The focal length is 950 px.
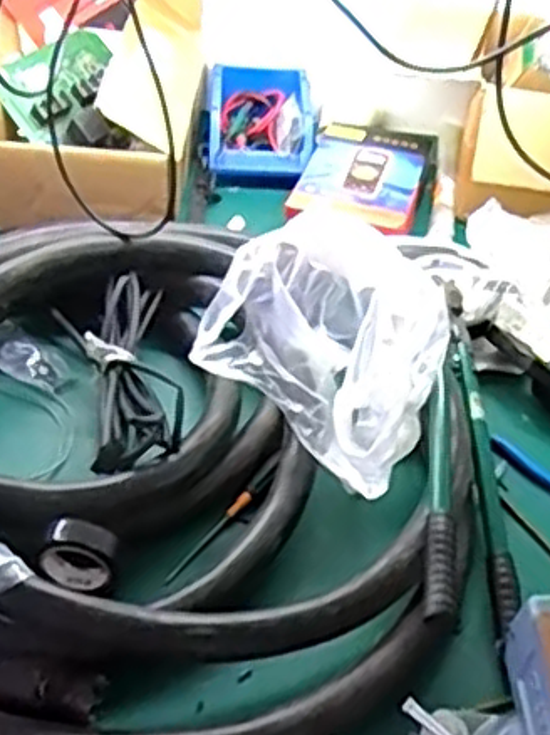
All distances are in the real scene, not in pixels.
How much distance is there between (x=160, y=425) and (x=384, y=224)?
0.379 m

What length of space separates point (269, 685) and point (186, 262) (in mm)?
388

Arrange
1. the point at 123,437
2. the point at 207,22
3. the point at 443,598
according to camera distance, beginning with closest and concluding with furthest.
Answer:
the point at 443,598 → the point at 123,437 → the point at 207,22

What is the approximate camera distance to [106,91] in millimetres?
991

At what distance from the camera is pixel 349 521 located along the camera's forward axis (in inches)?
31.17

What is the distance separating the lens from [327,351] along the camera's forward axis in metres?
0.838

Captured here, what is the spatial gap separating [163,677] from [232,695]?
50mm

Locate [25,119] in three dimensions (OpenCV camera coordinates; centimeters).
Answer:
(-27.6, -27.4, 103.1)

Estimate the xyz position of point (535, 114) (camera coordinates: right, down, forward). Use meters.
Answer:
(0.284, -0.275, 1.011)

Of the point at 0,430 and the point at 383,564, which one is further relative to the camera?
the point at 0,430

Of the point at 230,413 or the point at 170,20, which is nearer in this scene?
the point at 230,413

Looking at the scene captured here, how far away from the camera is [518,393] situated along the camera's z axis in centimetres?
91.2

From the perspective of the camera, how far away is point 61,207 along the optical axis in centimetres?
102.6

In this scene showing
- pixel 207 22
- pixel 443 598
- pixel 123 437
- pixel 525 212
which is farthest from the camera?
pixel 207 22

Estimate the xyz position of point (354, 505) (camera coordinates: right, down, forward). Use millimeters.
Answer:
(66, 113, 804)

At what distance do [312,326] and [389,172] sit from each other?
12.74 inches

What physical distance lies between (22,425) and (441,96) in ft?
2.309

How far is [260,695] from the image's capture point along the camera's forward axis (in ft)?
2.265

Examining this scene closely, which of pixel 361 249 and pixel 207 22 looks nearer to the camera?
pixel 361 249

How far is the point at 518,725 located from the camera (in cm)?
62.2

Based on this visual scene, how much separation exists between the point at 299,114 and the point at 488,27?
0.341 metres

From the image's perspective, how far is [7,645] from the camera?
0.661m

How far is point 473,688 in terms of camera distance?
0.705 meters
